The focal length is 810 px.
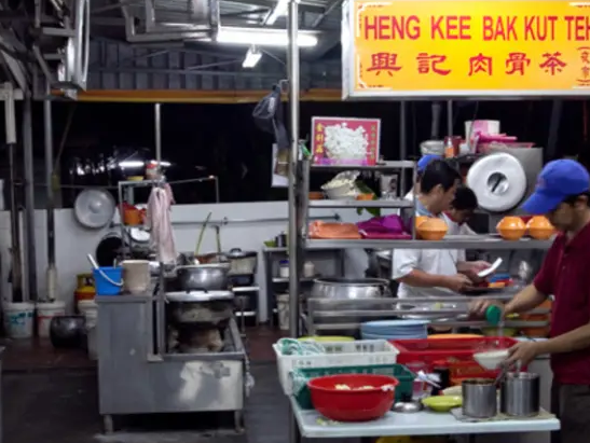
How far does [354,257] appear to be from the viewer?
10343 mm

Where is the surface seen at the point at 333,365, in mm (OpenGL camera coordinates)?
(155, -578, -3211)

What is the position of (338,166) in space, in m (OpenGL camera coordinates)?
(0.23, 0.30, -4.34)

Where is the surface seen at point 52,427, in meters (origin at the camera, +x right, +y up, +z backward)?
(-1.84, -1.56, -6.08)

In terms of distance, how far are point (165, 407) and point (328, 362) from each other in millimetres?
2865

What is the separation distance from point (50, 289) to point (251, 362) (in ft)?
9.84

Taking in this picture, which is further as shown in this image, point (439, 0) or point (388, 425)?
point (439, 0)

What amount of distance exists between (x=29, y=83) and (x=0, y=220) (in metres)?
1.74

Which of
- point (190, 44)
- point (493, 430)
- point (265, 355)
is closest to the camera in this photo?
point (493, 430)

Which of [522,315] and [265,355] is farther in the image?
[265,355]

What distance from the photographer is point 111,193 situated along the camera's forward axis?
33.7ft

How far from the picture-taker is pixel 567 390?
10.5 feet

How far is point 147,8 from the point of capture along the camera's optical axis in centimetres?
437

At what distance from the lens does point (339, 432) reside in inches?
111

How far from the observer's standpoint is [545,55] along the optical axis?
13.9 feet

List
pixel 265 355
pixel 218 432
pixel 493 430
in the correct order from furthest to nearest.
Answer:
pixel 265 355 > pixel 218 432 > pixel 493 430

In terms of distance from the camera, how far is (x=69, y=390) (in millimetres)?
7193

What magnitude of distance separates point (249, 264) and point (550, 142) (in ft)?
13.1

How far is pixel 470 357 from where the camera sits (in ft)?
11.4

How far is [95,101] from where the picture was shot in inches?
409

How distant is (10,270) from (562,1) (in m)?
7.71

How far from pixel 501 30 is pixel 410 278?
139cm

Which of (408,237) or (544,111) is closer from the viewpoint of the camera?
(408,237)
